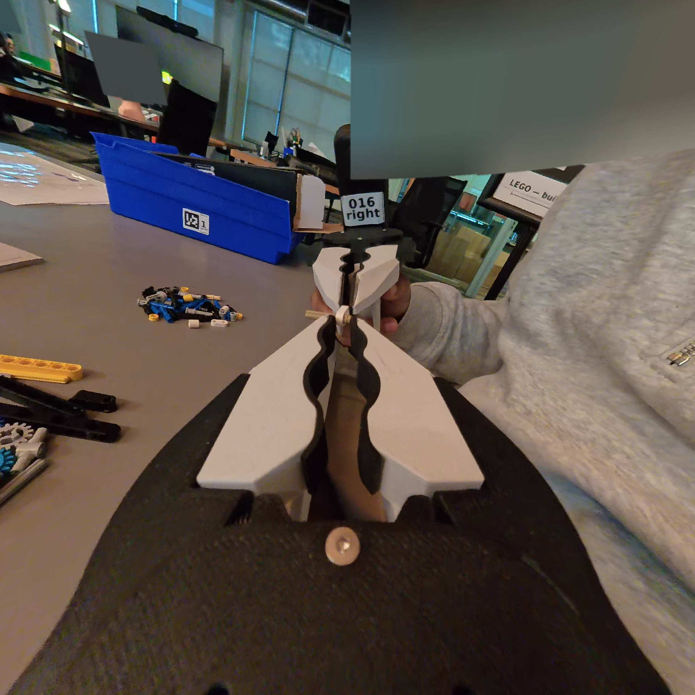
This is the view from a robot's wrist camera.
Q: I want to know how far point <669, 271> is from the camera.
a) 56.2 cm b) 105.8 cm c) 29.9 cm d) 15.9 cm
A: d
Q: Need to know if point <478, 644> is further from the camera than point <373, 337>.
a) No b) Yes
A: a
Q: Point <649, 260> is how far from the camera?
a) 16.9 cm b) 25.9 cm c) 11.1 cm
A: a
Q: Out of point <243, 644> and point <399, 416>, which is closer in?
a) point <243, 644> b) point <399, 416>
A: a
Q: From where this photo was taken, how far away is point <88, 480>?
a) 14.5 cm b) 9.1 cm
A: a
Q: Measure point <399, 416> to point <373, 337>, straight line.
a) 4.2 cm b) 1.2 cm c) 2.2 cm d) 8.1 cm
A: a
